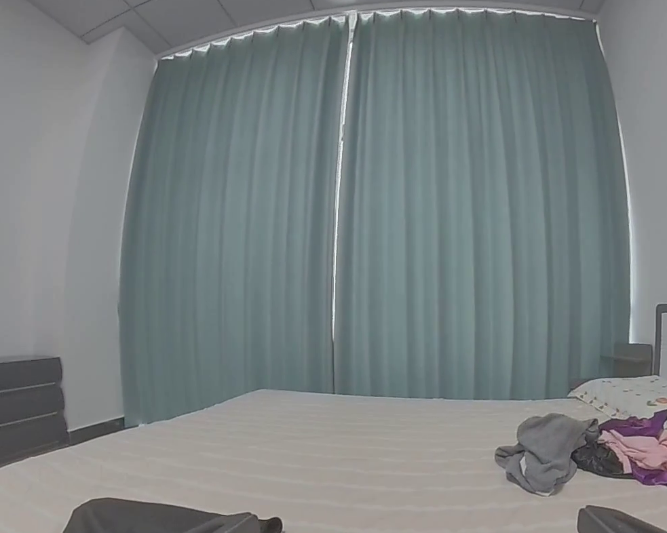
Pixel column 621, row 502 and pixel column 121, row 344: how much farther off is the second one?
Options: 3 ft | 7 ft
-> 7 ft
